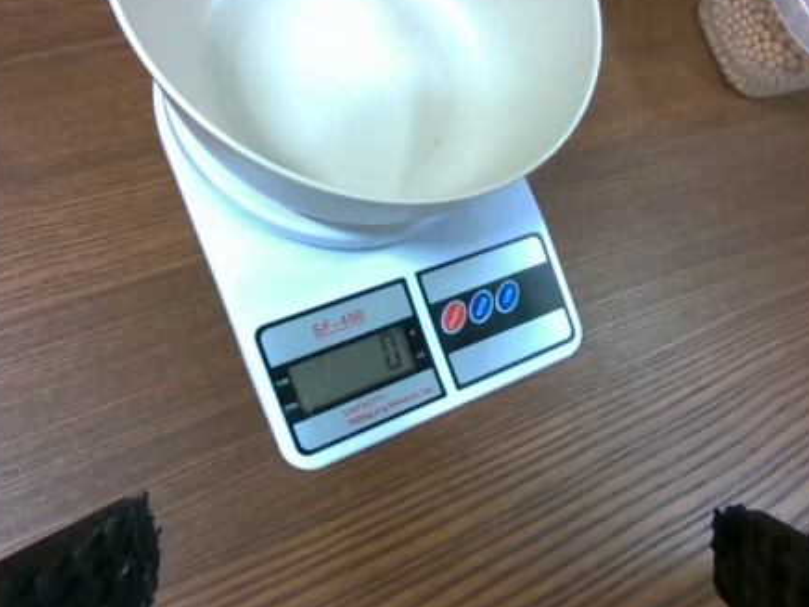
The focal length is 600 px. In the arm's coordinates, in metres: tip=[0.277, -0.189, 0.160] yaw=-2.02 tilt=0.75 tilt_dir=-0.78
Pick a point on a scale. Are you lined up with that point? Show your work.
Scale: at (398, 318)
Going straight down, the gripper lands at: (327, 495)
Error right in the picture ≈ 0.024 m
Error up in the picture ≈ 0.075 m
Picture right, in the arm's axes = (cos(yaw), sin(yaw)) = (cos(-2.02), sin(-2.02)) = (-0.434, -0.901)
Picture up, in the arm's axes = (-sin(yaw), cos(yaw)) = (0.901, -0.434)
Move = error right × picture right + error up × picture up = 0.024 × (-0.434, -0.901) + 0.075 × (0.901, -0.434) = (0.057, -0.054) m
Goal = tip + move = (0.277, -0.189) + (0.057, -0.054) = (0.334, -0.243) m
Length of the move = √(0.057² + (-0.054)²) = 0.079 m
Lined up (within 0.02 m)? 0.079 ≥ 0.02, so no
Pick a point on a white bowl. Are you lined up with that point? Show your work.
White bowl: at (381, 99)
Going straight down, the gripper lands at: (327, 495)
Error right in the picture ≈ 0.010 m
Error up in the picture ≈ 0.167 m
Picture right, in the arm's axes = (cos(yaw), sin(yaw)) = (cos(-2.02), sin(-2.02)) = (-0.434, -0.901)
Picture up, in the arm's axes = (-sin(yaw), cos(yaw)) = (0.901, -0.434)
Move = error right × picture right + error up × picture up = 0.010 × (-0.434, -0.901) + 0.167 × (0.901, -0.434) = (0.146, -0.081) m
Goal = tip + move = (0.277, -0.189) + (0.146, -0.081) = (0.423, -0.270) m
Length of the move = √(0.146² + (-0.081)²) = 0.167 m
Lined up (within 0.02 m)? 0.167 ≥ 0.02, so no
